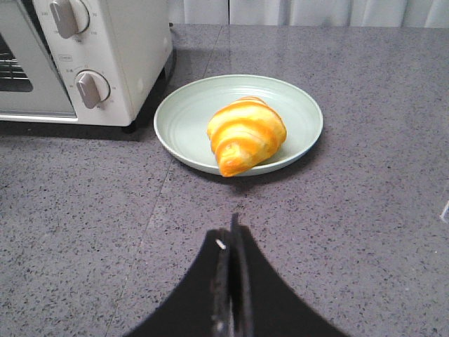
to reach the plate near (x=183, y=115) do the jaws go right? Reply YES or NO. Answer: NO
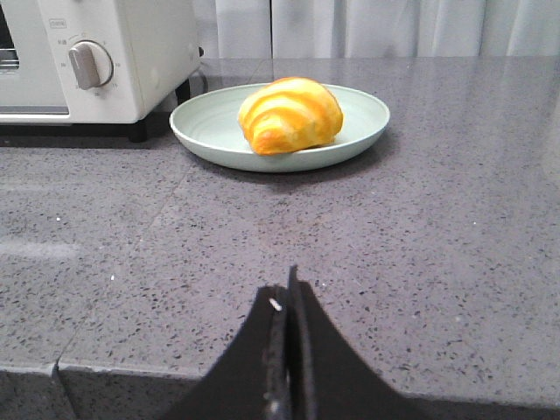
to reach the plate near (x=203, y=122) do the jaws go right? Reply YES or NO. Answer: NO
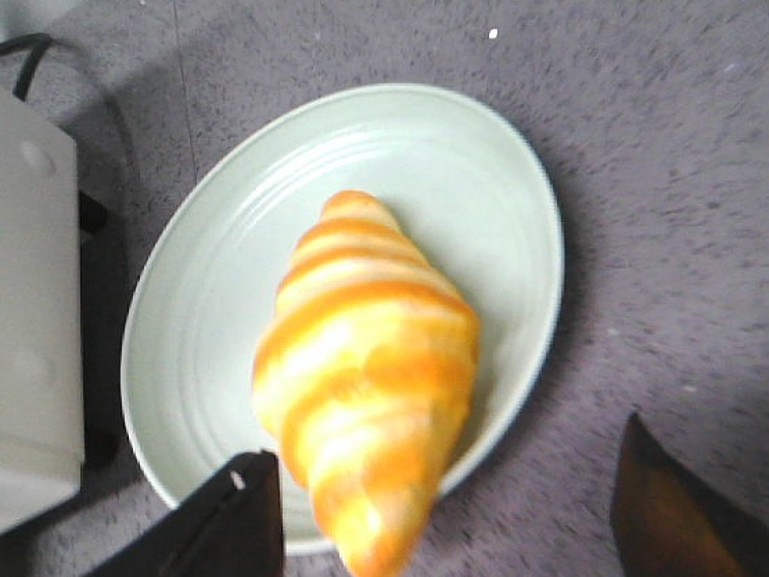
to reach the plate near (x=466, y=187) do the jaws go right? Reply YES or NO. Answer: YES
